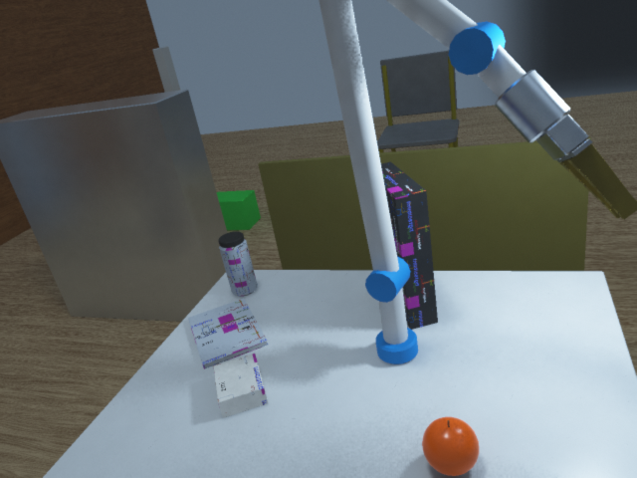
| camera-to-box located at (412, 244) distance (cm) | 92.4 |
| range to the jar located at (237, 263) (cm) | 118.5 |
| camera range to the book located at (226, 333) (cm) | 107.9 |
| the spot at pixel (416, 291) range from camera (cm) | 96.5 |
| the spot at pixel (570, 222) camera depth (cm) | 136.2 |
